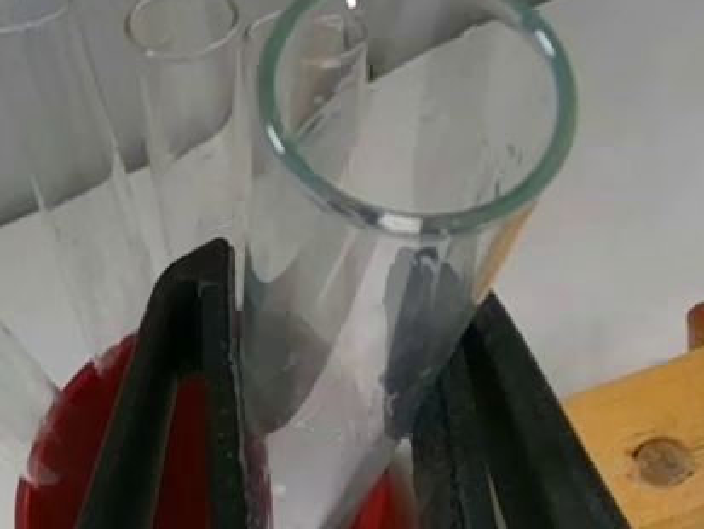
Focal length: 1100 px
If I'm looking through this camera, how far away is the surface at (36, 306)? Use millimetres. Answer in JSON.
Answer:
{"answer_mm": 385}
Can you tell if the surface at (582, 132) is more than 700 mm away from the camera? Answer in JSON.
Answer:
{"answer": false}
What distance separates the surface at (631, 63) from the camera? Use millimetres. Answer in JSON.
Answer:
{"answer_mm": 368}
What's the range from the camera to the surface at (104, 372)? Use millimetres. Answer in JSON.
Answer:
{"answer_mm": 244}
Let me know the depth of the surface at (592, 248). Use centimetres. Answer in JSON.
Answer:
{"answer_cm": 33}
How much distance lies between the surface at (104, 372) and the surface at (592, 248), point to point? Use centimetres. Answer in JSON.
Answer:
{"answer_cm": 16}
